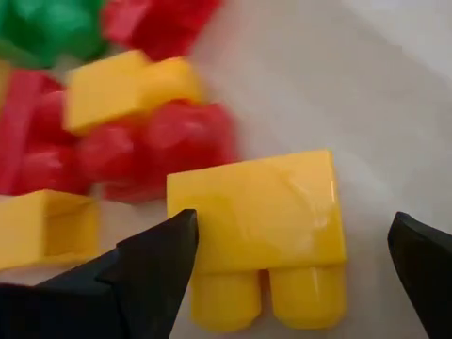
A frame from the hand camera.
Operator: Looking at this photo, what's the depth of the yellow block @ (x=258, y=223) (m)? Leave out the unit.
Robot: 0.100
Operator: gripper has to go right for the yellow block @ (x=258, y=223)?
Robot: No
